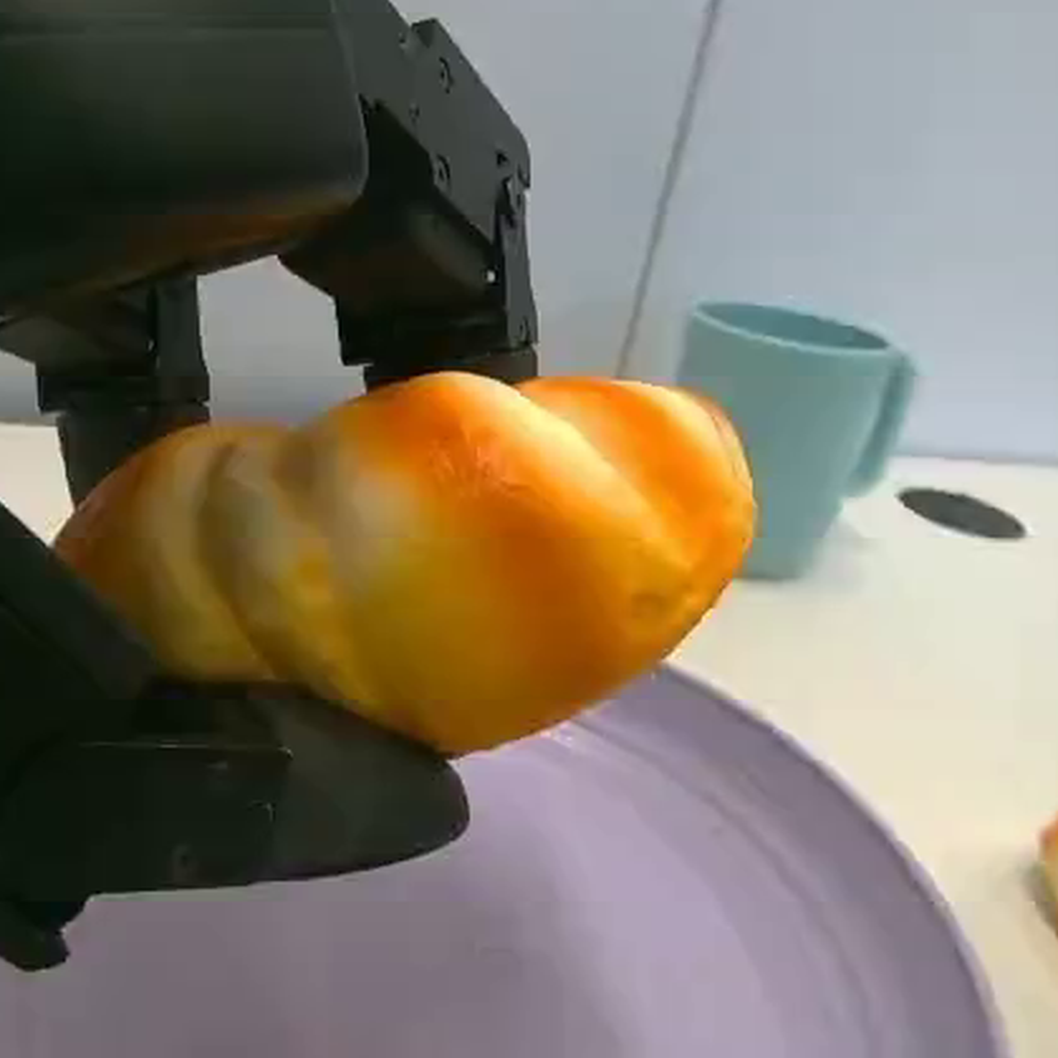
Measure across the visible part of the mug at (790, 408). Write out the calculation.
Physical size: about 11.1 cm
Edge pixels: (760, 580), (807, 312)
Size in the image = sqrt((807 - 760)^2 + (580 - 312)^2) = 272 px
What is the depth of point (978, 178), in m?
0.487
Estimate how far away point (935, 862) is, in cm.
25.0
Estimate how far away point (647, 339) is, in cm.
50.0
